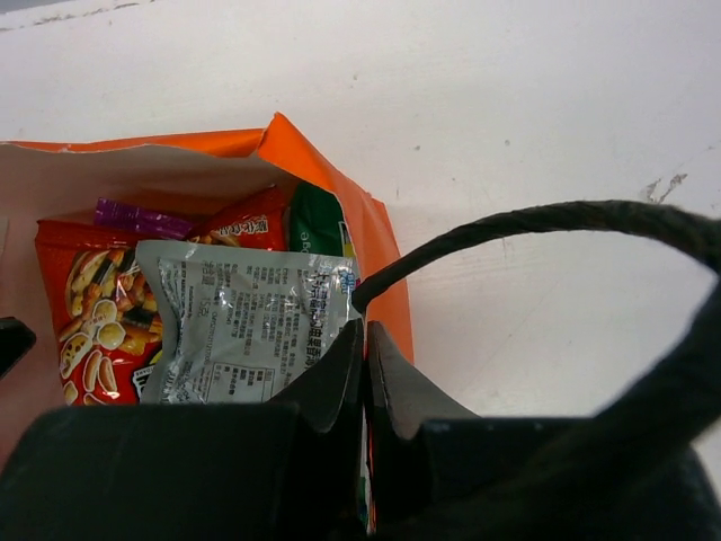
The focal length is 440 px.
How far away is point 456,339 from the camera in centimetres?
37.1

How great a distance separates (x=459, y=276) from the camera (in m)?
0.373

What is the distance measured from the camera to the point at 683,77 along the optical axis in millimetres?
365

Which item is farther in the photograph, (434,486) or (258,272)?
(258,272)

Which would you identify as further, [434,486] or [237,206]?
[237,206]

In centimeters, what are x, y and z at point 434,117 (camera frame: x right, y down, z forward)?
(5.5, -13.7, 37.9)

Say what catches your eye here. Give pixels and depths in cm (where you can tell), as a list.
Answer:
- black cord handle (541, 220)
- silver-grey packet (249, 317): 17.9 cm

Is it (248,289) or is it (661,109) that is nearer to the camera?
(248,289)

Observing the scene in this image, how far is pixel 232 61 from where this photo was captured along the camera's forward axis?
0.393 meters

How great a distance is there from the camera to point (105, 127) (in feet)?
1.309

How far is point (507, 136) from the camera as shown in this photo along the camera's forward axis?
0.374m

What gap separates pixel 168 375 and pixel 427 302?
9.36 inches

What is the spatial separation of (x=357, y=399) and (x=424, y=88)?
353 millimetres

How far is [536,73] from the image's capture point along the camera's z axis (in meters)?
0.374

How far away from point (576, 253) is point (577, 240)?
10 mm

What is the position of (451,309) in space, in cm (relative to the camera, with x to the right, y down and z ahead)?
(6.8, 2.7, 37.2)

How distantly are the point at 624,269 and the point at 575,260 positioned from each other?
4.1 centimetres

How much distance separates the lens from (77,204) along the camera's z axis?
0.184 m
